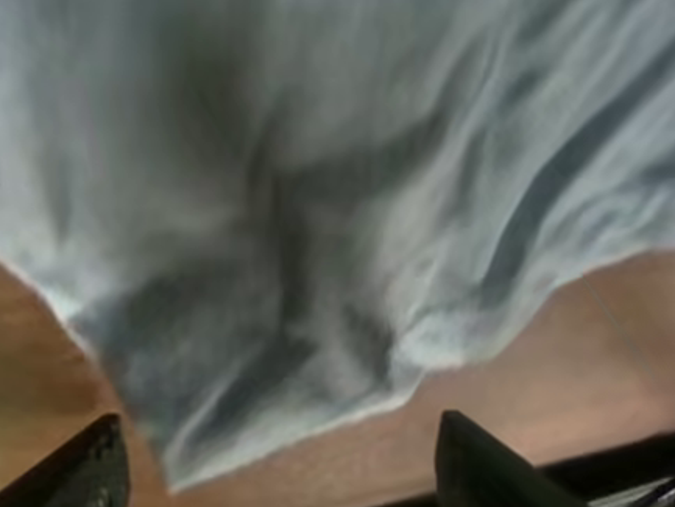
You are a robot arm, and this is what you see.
> How far off is pixel (457, 128) from whoever took this picture?
A) 12 cm
B) 8 cm
B) 8 cm
> For this image, determine the depth of pixel (571, 85).
A) 12 cm
B) 6 cm
C) 8 cm
D) 4 cm
C) 8 cm
> which is deeper pixel (571, 273) or pixel (417, 234)
A) pixel (417, 234)
B) pixel (571, 273)
B) pixel (571, 273)
